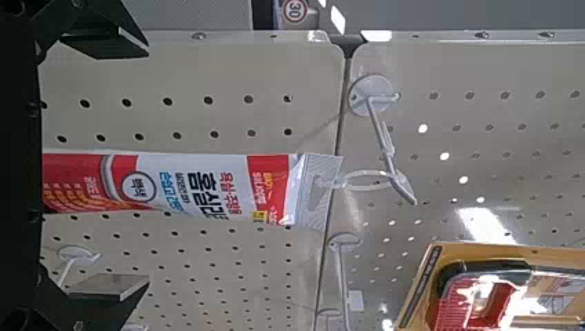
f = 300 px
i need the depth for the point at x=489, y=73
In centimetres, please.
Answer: I'd say 21.8 centimetres.
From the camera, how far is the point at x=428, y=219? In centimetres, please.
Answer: Roughly 31.9 centimetres.
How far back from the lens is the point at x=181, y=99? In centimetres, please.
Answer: 21.4 centimetres from the camera.
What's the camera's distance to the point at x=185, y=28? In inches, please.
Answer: Approximately 8.2 inches.
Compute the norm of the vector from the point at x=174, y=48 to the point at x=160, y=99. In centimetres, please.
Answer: ~3.9 centimetres
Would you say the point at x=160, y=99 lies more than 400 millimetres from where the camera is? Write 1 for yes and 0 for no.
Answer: 0
